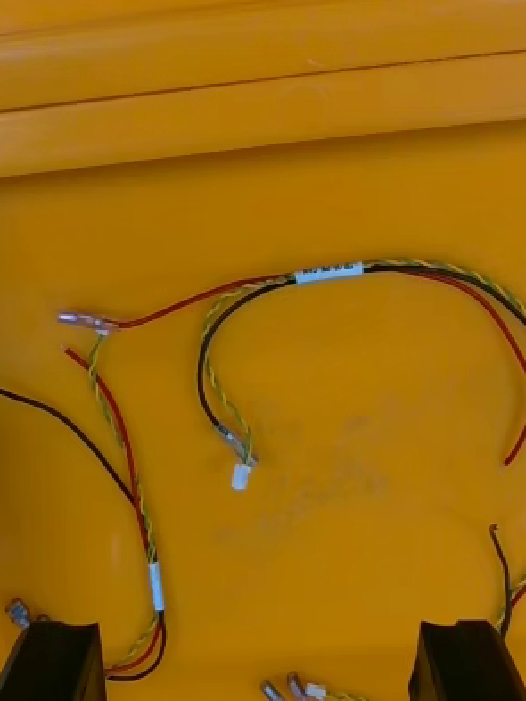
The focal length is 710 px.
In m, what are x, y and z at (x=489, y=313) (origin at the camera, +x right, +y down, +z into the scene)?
(0.081, -0.014, 0.252)

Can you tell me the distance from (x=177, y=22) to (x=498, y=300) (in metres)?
0.15

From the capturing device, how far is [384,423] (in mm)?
271

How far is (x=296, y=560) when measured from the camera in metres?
0.30

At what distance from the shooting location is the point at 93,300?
0.25 metres

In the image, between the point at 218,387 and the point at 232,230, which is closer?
the point at 232,230

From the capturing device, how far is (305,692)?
32.5 centimetres

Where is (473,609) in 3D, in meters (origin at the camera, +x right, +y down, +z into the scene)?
(0.090, 0.110, 0.308)

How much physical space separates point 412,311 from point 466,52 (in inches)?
4.30

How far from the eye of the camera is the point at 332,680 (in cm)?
32.5

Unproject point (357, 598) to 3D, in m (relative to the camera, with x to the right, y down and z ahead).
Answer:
(0.040, 0.105, 0.306)

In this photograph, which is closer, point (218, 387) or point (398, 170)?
point (398, 170)

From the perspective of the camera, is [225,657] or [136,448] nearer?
[136,448]

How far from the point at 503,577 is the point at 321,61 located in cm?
23.2

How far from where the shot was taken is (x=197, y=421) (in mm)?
271

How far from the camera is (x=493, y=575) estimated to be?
0.30 m

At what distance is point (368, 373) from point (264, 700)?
0.17 metres

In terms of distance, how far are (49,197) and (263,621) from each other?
0.20 meters

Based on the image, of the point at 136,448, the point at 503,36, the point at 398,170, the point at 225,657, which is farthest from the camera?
the point at 225,657

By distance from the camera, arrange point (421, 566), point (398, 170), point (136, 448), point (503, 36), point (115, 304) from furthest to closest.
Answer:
1. point (421, 566)
2. point (136, 448)
3. point (115, 304)
4. point (398, 170)
5. point (503, 36)

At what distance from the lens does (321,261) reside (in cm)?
24.4

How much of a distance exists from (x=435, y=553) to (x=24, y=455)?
0.17 meters

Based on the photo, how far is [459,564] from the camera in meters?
0.30
